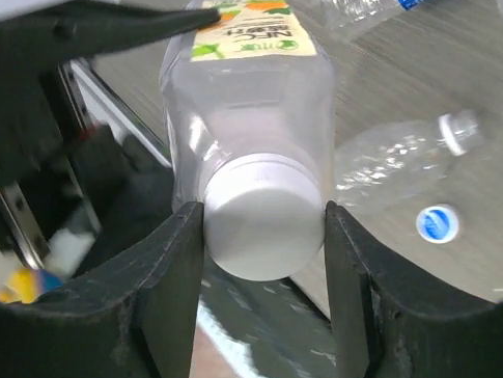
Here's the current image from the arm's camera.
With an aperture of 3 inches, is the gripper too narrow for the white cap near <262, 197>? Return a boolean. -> False
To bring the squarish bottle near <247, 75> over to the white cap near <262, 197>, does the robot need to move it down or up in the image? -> Down
